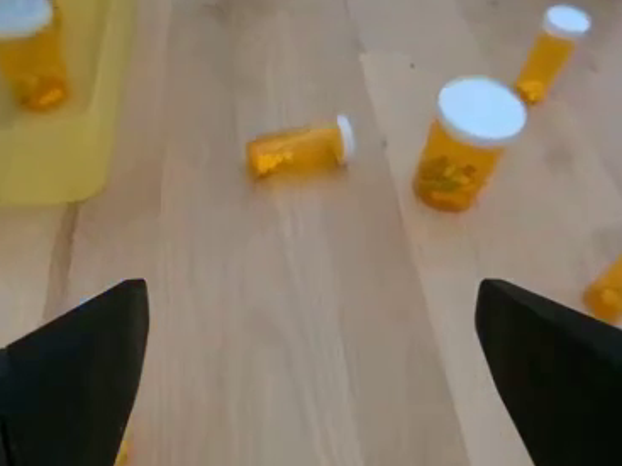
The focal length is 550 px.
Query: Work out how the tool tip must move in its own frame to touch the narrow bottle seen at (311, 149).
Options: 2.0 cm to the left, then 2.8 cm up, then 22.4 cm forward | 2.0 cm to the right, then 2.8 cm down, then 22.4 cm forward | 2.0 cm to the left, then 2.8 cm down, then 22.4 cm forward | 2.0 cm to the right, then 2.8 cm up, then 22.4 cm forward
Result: 2.0 cm to the right, then 2.8 cm down, then 22.4 cm forward
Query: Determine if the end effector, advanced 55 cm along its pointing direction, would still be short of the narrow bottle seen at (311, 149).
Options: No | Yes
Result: No
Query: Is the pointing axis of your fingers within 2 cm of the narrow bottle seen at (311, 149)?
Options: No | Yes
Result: No
